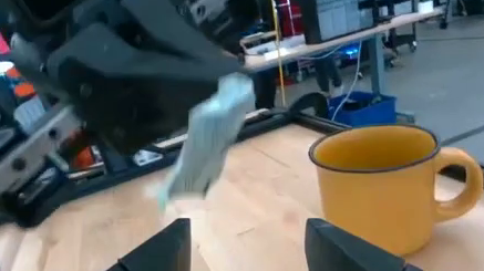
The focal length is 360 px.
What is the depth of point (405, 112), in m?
2.87
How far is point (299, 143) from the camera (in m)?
0.64
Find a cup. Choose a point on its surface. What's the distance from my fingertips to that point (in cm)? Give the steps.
Where the fingertips would meet: pixel (247, 231), depth ≈ 10.9 cm
Cup: pixel (395, 215), depth ≈ 30.2 cm
Forward = object depth − fingertip depth = 30.2 − 10.9 = 19.3 cm
Right of the fingertips ≈ 14.5 cm
Down from the fingertips ≈ 1.9 cm
Total distance = √(forward² + right² + down²) = √(19.3² + 14.5² + 1.9²) = 24.2 cm
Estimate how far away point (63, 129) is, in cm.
17.0
